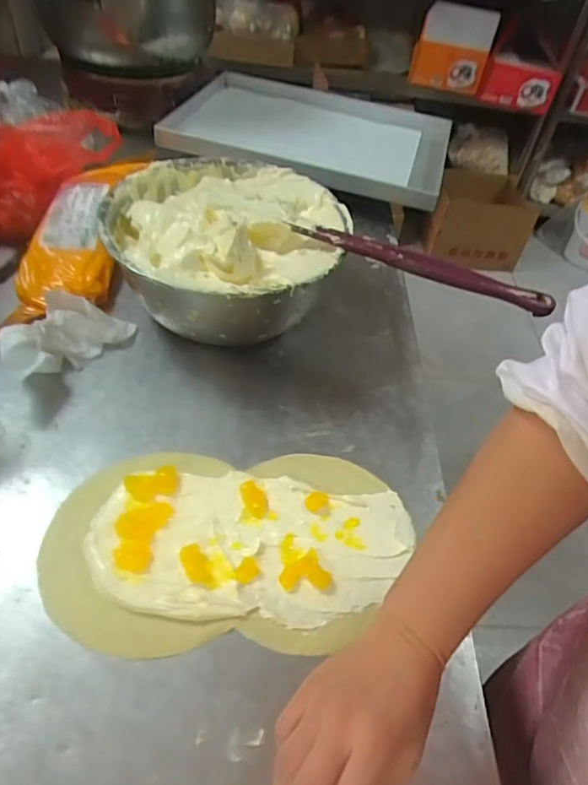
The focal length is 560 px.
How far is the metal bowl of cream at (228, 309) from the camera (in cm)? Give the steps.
Opposite edges: (155, 161), (264, 342)
True size: about 24.1 cm
Apparent size = sqrt((264 - 155)^2 + (342 - 161)^2) = 211 px
Depth = focal length * true size / apparent size = 560 * 24.1 / 211 = 64.0 cm
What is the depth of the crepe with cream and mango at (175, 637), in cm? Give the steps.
Opposite edges: (42, 605), (375, 608)
True size: about 27.7 cm
Apparent size = sqrt((375 - 42)^2 + (608 - 605)^2) = 333 px
Depth = focal length * true size / apparent size = 560 * 27.7 / 333 = 46.6 cm
